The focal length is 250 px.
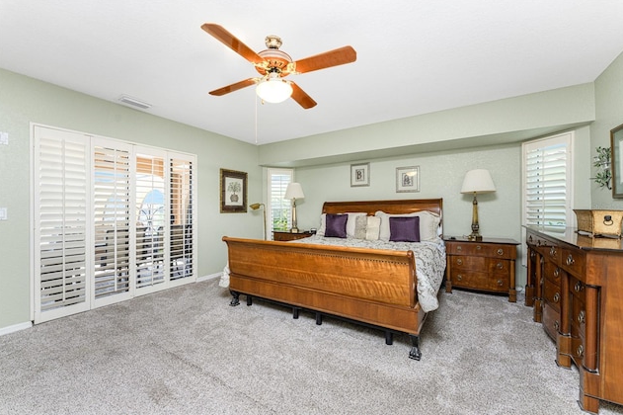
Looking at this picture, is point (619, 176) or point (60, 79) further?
point (60, 79)

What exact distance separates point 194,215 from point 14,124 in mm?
2218

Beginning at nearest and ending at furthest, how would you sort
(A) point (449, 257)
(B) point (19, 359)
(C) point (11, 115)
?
(B) point (19, 359), (C) point (11, 115), (A) point (449, 257)

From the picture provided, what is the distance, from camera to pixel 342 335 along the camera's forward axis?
8.12 feet

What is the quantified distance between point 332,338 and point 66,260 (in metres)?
3.11

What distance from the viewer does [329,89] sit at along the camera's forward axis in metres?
2.94

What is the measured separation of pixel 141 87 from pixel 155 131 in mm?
1020

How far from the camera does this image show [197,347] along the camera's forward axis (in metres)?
2.27

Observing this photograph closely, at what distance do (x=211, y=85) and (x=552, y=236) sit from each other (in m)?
3.50

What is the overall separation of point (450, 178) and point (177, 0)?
4117 millimetres

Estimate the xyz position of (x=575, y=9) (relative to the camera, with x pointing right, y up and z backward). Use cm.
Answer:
(181, 135, -174)

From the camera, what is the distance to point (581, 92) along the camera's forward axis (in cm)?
278

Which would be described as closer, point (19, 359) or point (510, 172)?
point (19, 359)

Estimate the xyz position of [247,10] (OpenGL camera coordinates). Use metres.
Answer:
(-0.44, 1.36, -1.75)

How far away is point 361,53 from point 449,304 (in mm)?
3024

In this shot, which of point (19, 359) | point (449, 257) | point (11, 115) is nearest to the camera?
point (19, 359)

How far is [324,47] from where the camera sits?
2.17 m

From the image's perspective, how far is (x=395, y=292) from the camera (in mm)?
2188

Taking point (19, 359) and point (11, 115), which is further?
point (11, 115)

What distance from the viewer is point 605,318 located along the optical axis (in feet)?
4.93

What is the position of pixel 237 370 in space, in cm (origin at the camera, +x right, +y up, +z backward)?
(-56, -124, -195)

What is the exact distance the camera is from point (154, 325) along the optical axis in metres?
2.70

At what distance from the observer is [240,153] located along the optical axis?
5.14 meters
